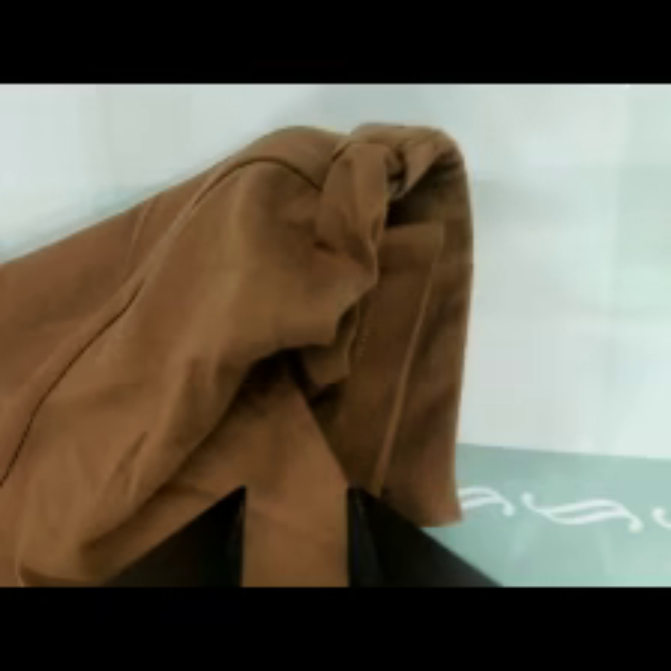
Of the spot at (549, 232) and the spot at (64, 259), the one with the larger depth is the spot at (64, 259).
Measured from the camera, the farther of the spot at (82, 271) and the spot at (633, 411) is the spot at (82, 271).
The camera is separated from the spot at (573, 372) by 19.4 centimetres.
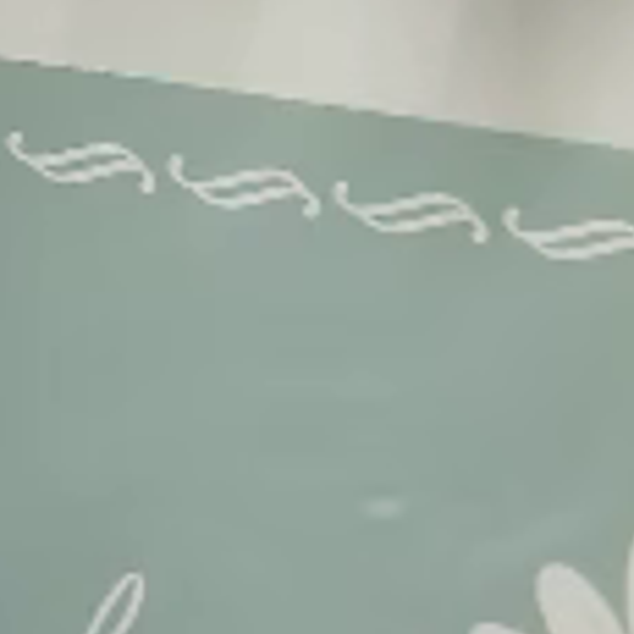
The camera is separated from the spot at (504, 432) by 28.0 centimetres.
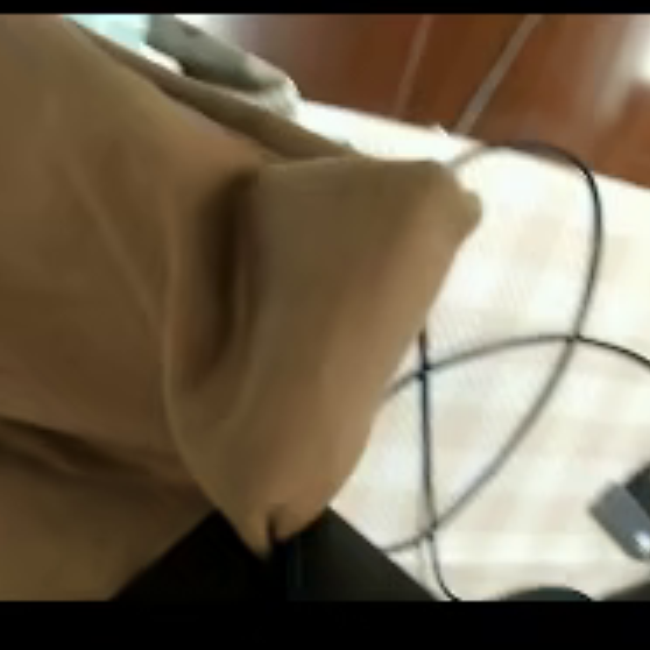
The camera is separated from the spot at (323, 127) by 44.4 centimetres.
